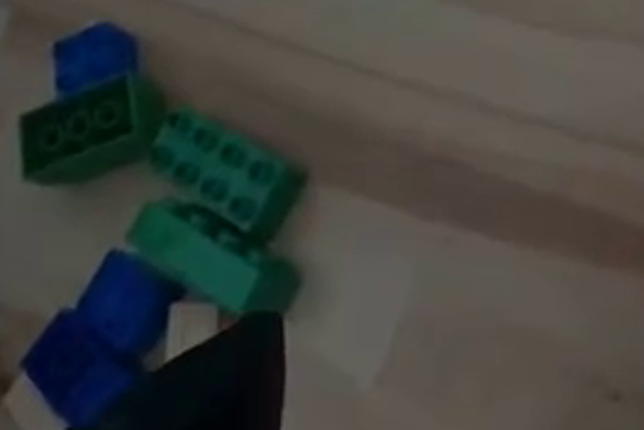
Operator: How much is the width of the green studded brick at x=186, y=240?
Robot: ~2.8 centimeters.
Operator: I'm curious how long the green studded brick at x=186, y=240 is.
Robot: ~6.9 centimeters.
